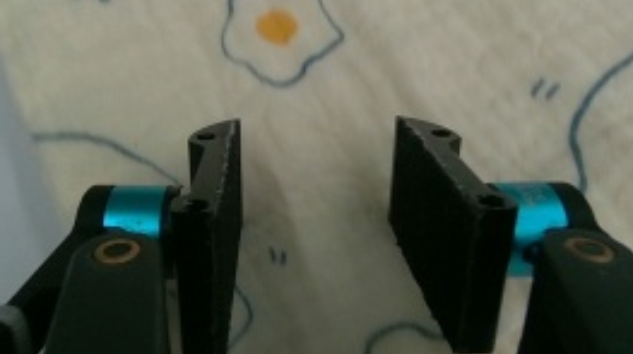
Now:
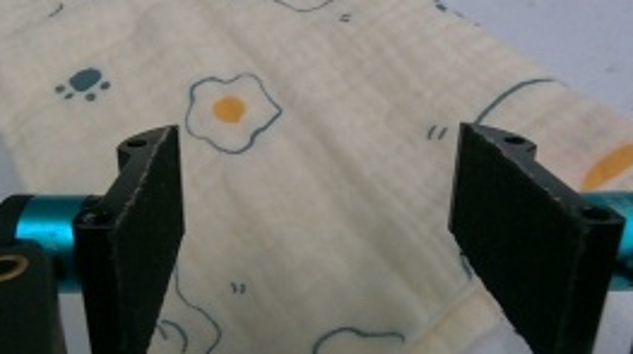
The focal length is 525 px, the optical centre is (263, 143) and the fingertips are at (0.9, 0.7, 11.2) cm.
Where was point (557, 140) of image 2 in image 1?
out of view
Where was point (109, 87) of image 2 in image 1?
out of view
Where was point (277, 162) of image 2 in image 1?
[334, 103]
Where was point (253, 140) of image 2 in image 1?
[305, 71]
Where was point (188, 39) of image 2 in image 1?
out of view
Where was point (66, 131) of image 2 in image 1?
[71, 37]
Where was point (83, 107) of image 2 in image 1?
[93, 8]
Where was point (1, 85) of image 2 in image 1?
out of view
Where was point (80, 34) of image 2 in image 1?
out of view
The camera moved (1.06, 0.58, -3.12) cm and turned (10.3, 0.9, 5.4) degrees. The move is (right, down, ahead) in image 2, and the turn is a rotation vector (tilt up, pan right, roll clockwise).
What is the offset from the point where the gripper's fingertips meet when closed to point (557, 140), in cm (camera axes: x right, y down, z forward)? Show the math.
Same point in image 1: out of view, so can't triangulate
Depth by eye: about 14.2 cm
Right of the camera = (x - centre x) * depth / focal length = (557 - 263) * 14.2 / 525 = 8.0 cm
Down from the camera = (y - centre y) * depth / focal length = (140 - 143) * 14.2 / 525 = -0.1 cm
Offset = (right, down, depth) - fingertips = (8.0, -0.1, 14.2) - (0.9, 0.7, 11.2) = (7.1, -0.8, 3.0) cm
If I closed now, would that point be between the fingertips? no
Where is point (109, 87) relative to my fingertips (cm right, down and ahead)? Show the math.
Same point in image 1: out of view, so can't triangulate
Depth by eye: about 17.4 cm
Right of the camera = (x - centre x) * depth / focal length = (109 - 263) * 17.4 / 525 = -5.1 cm
Down from the camera = (y - centre y) * depth / focal length = (87 - 143) * 17.4 / 525 = -1.9 cm
Offset = (right, down, depth) - fingertips = (-5.1, -1.9, 17.4) - (0.9, 0.7, 11.2) = (-6.0, -2.6, 6.2) cm
If I closed now, would that point be between the fingertips? no
